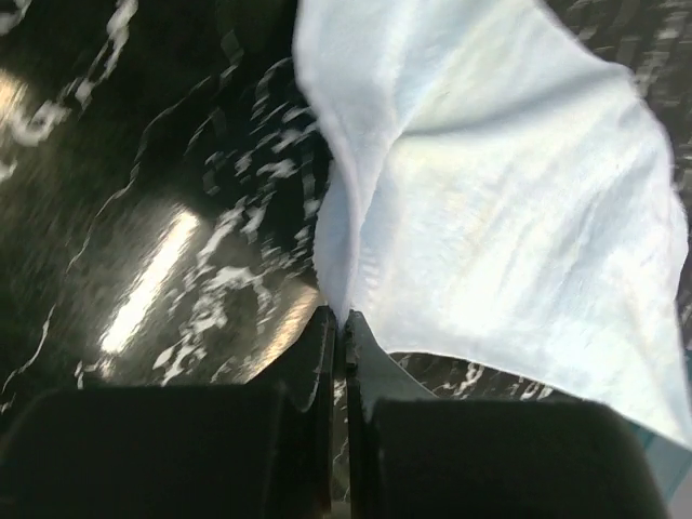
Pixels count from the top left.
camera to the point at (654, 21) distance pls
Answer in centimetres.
~43.4 centimetres

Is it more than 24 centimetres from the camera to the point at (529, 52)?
yes

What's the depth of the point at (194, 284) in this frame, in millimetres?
~270 millimetres

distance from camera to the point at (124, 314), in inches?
~10.0 inches

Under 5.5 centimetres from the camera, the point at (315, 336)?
no

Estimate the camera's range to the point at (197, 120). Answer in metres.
~0.241 metres

